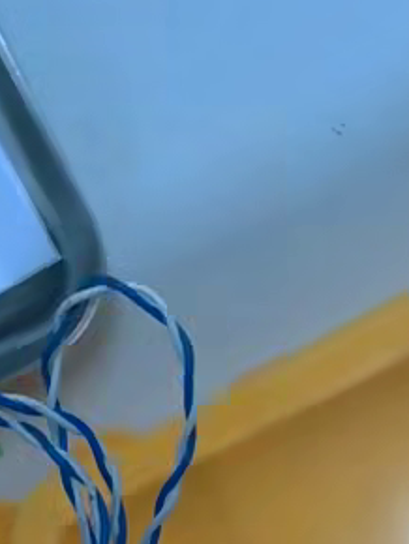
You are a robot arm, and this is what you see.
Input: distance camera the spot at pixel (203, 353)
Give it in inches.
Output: 12.0 inches.
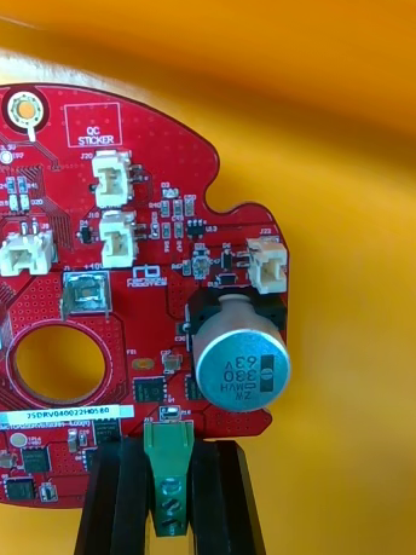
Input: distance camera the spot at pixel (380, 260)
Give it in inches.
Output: 4.7 inches.
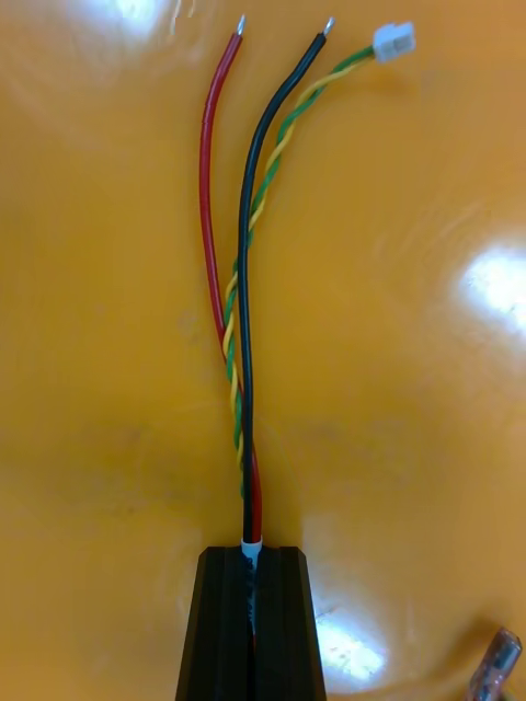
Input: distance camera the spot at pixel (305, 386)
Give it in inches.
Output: 3.7 inches.
